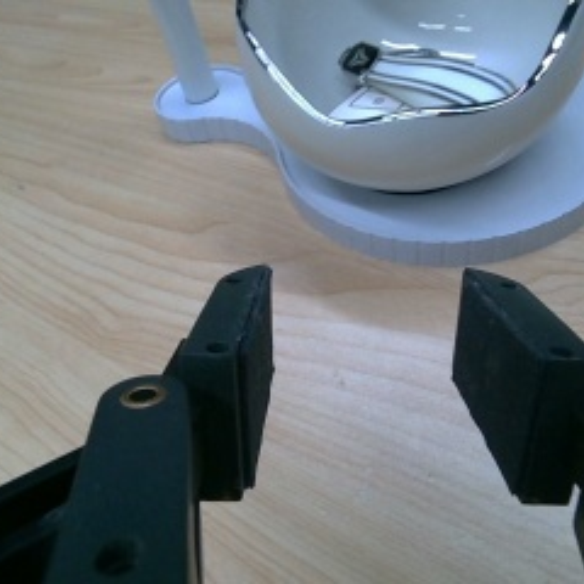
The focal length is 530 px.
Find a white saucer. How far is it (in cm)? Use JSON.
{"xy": [485, 220], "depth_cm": 21.6}
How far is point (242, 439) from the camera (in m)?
0.08
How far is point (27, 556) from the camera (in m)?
0.06
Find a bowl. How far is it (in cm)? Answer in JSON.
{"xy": [407, 91], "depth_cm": 21.5}
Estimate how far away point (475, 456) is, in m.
0.17
